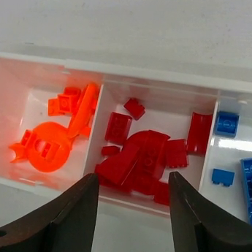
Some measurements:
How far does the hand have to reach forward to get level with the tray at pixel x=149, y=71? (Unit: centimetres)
Approximately 7.7 cm
